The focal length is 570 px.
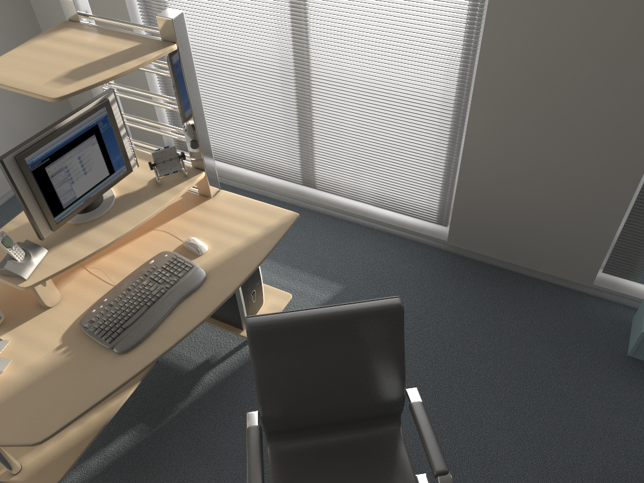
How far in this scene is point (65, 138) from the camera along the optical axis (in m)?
2.07

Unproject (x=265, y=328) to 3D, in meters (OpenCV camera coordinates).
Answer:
(-0.17, 0.26, 1.71)

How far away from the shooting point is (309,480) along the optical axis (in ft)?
6.24

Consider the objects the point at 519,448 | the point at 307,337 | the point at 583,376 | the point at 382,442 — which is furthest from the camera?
the point at 583,376

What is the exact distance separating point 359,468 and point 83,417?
46.7 inches

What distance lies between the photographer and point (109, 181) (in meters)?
2.33

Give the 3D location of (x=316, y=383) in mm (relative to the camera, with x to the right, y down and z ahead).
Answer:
(-18, 451, 1815)

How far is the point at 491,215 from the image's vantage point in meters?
3.05

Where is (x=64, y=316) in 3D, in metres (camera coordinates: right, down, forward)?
(-0.97, 0.28, 2.15)

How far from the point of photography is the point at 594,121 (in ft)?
8.12

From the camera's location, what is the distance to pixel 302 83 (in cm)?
313

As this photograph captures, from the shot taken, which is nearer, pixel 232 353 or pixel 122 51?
pixel 122 51

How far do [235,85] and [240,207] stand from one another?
110 cm

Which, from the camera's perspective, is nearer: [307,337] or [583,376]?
[307,337]

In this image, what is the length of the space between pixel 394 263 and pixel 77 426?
1.82m

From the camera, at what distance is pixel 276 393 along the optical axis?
1.81 m

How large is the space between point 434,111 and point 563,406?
5.03ft

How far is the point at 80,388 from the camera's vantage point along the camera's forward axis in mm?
1928

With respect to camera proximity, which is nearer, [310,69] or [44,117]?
[310,69]

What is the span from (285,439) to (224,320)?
95cm

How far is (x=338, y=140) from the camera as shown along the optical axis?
10.8ft

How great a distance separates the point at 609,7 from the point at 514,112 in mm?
574

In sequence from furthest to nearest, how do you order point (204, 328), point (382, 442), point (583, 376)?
point (204, 328) > point (583, 376) > point (382, 442)
